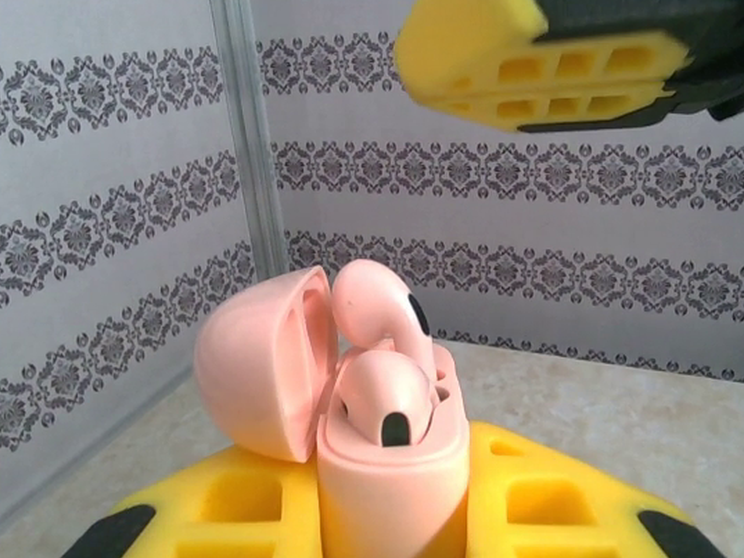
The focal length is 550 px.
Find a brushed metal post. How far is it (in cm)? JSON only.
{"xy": [241, 96], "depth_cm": 73.5}
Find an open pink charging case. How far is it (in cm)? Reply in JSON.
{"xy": [390, 504], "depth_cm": 6.3}
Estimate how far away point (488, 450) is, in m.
0.076
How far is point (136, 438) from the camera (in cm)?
56.2
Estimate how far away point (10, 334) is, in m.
0.494
